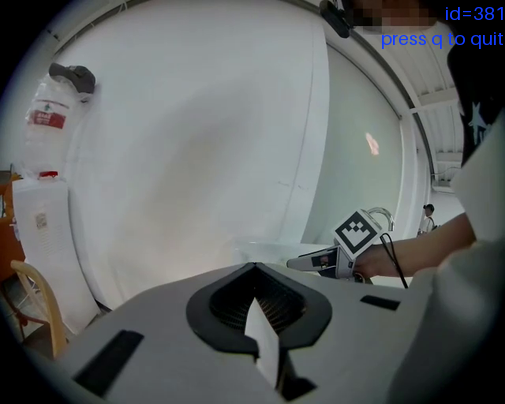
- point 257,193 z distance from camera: 353 millimeters
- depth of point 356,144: 593 millimeters
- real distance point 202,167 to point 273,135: 234 millimeters
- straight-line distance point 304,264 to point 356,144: 859 millimeters
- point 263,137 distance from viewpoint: 333 millimeters
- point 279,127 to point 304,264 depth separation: 115 millimeters
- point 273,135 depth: 337 millimeters
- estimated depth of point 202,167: 311 millimeters
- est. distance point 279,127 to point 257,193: 224 millimeters
